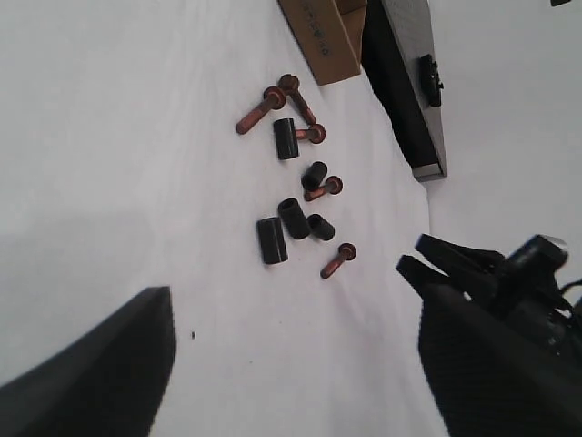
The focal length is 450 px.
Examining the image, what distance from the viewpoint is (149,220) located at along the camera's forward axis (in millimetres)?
240

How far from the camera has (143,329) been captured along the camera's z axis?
97 millimetres

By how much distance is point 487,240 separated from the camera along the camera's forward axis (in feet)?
2.992

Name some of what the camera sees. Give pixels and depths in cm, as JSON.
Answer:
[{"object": "box", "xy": [320, 38], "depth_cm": 46.2}, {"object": "sleeves", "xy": [271, 240], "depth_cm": 33.8}]

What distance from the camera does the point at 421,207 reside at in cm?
96.0

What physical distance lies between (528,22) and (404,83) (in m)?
0.543

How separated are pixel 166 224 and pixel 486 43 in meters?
1.126

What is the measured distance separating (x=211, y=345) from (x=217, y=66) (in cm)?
19.4

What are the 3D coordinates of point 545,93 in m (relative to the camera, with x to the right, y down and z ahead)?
(0.561, -0.234, 1.004)

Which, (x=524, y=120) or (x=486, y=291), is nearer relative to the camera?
(x=486, y=291)

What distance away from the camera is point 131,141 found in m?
0.239

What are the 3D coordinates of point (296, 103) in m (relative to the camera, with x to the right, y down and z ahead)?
(0.004, -0.093, 0.438)

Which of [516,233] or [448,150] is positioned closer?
[516,233]

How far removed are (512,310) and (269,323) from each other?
0.187 m

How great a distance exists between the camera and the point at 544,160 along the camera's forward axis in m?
0.938

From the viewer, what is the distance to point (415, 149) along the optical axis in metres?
0.946

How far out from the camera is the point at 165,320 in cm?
11.2

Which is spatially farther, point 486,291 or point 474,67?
point 474,67
